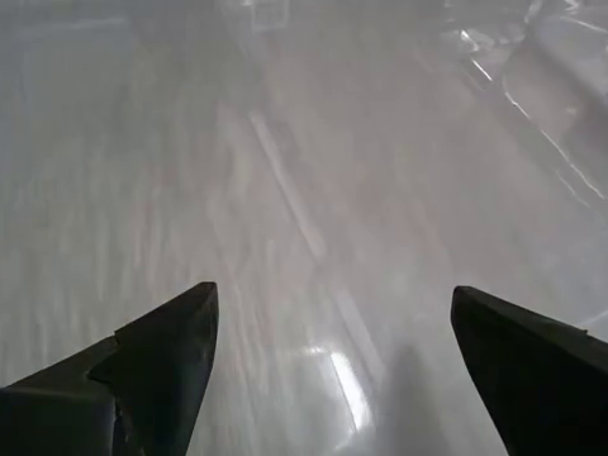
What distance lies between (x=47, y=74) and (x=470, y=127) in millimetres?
203

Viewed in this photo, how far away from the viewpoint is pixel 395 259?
150 millimetres

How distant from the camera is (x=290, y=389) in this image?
0.396 ft

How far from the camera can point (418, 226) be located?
6.26 inches

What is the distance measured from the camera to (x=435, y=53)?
0.229m

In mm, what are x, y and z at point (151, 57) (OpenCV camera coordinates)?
(-77, -86, 205)

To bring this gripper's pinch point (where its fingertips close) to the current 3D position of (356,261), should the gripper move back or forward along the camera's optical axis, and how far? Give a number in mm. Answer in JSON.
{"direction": "forward", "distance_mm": 38}

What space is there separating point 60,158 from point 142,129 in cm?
3.5

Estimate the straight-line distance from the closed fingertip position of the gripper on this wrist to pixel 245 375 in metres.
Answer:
0.038

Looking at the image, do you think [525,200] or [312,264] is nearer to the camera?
[312,264]

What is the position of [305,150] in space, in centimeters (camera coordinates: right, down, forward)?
(0.1, -3.4, 17.7)

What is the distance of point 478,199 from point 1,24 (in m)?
0.253

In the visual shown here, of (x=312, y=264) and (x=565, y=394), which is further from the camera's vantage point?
(x=312, y=264)

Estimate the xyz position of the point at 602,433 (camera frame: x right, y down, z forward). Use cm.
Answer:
(4.5, 3.1, 6.1)

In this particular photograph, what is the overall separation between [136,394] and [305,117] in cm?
15.1

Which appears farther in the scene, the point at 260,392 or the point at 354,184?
the point at 354,184

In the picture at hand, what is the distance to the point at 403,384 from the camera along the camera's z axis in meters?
0.124

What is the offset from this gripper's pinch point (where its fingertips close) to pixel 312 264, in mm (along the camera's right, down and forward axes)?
(-6, -6, 36)

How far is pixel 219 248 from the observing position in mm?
146

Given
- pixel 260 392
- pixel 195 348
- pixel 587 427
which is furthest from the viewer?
pixel 260 392

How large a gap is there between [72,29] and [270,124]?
12.6 centimetres

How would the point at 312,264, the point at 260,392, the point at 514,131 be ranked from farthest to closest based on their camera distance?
1. the point at 514,131
2. the point at 312,264
3. the point at 260,392

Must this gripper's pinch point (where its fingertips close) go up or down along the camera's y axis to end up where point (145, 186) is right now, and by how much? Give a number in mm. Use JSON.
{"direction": "up", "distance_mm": 35}

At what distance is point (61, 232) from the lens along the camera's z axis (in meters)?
0.144

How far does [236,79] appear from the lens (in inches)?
7.92

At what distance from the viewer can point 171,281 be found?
0.137 meters

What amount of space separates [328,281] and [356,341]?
0.022m
